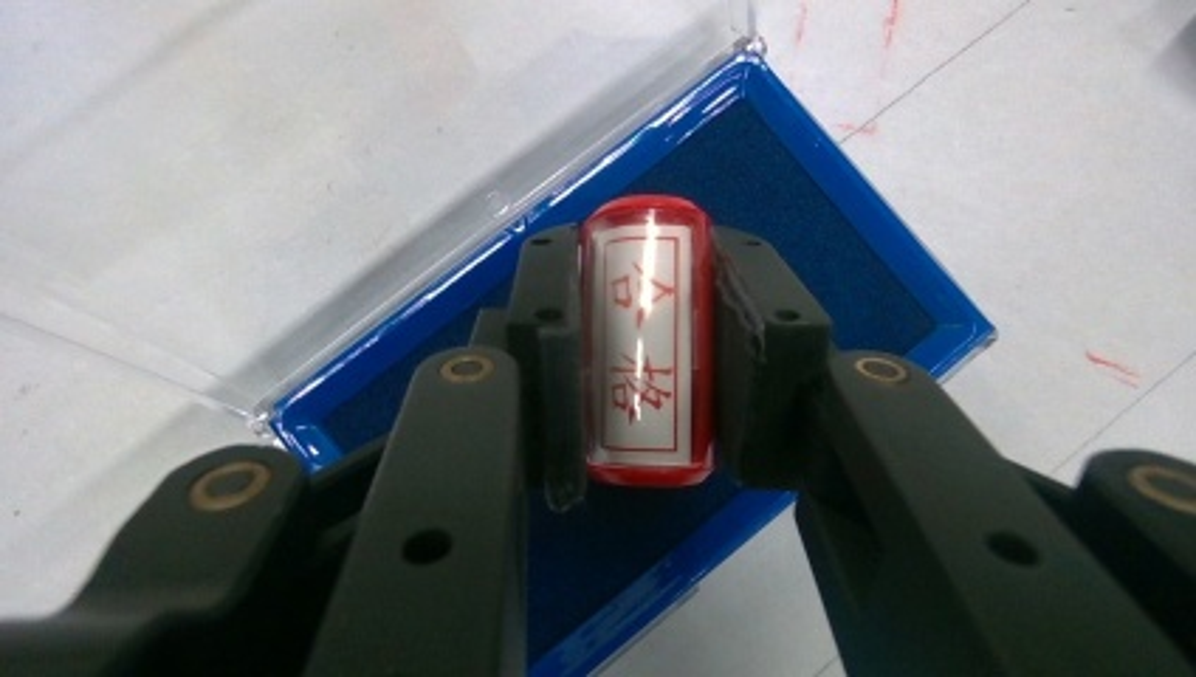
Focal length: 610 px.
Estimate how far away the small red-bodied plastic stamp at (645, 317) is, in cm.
10.2
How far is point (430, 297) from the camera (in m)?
0.128
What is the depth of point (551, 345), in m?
0.084
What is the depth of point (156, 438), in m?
0.141
